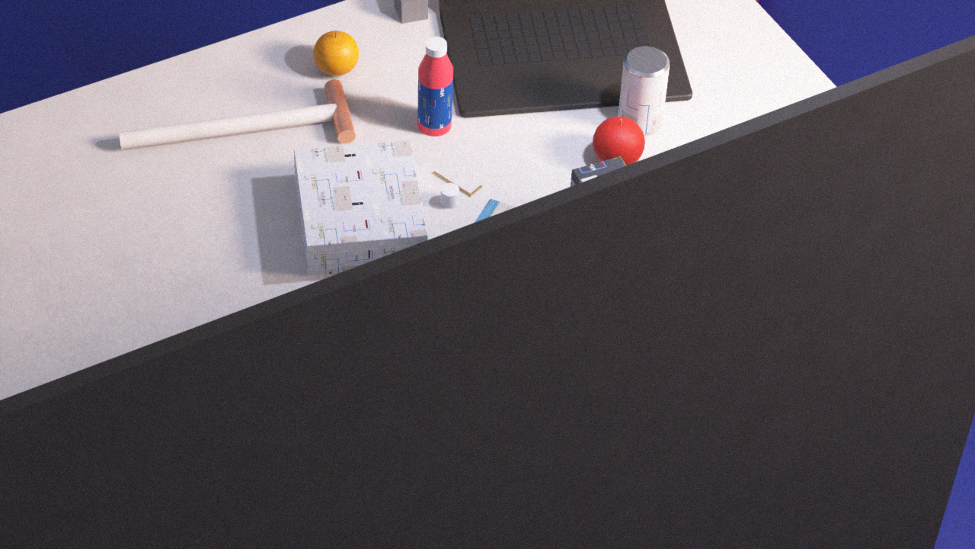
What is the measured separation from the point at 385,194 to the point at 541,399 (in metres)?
0.49

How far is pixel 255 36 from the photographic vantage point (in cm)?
344.7

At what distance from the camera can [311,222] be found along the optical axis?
3.10 metres

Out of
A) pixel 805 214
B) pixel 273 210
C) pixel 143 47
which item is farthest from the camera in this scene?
pixel 143 47

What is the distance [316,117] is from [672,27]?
0.58m

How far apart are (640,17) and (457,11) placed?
28.1 cm

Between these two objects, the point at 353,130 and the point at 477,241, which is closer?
the point at 477,241

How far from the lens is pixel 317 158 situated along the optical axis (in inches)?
125.52

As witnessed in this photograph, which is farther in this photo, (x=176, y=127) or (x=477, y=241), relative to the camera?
(x=176, y=127)

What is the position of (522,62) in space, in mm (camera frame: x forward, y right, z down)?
(3408, 53, -318)

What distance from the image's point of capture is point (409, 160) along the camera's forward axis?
10.469 feet

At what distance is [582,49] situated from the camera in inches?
135.10

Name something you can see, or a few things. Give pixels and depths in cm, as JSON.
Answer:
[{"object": "bottle", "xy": [435, 89], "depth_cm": 324.3}, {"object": "can", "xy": [644, 88], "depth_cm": 325.3}]

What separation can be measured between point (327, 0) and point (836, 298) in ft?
6.66

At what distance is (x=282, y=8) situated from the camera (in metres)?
4.72

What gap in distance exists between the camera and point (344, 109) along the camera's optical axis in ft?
10.85

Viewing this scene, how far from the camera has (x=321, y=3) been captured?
473.6 cm

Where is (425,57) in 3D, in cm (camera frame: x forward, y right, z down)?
(322.6, -8.8, -30.8)
